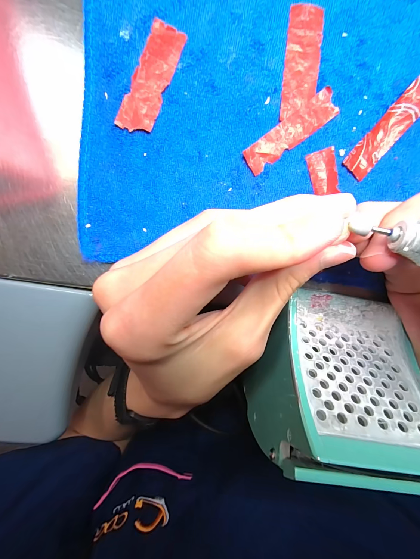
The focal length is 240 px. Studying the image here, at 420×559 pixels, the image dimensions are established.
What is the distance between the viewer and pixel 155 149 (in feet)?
0.474

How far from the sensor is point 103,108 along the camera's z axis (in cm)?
13.9

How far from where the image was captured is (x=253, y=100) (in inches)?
5.54

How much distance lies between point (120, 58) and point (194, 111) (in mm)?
47

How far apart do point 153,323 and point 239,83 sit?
0.144m

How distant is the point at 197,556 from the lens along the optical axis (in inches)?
5.85

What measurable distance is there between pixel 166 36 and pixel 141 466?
30.0cm

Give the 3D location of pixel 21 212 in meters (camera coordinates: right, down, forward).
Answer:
(-0.115, -0.041, 0.149)

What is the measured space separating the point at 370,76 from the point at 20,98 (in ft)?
0.671

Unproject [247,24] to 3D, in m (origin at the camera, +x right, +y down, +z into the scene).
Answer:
(0.021, -0.141, 0.135)

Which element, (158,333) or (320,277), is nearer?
(158,333)

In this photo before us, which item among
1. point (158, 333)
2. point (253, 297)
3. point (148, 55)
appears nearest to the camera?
point (158, 333)

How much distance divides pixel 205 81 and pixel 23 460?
1.163 ft

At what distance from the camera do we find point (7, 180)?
146mm

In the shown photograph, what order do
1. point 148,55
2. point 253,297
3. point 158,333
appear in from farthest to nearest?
point 148,55, point 253,297, point 158,333

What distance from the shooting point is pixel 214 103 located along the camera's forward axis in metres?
0.141

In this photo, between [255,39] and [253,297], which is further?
[255,39]

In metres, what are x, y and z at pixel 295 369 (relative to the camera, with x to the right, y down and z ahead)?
(0.044, 0.047, 0.127)

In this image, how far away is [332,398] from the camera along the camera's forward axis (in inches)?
4.78

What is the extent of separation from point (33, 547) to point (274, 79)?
339 millimetres

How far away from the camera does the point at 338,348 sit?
0.142 meters

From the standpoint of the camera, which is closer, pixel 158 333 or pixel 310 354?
pixel 158 333

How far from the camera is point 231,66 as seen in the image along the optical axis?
13.8 centimetres
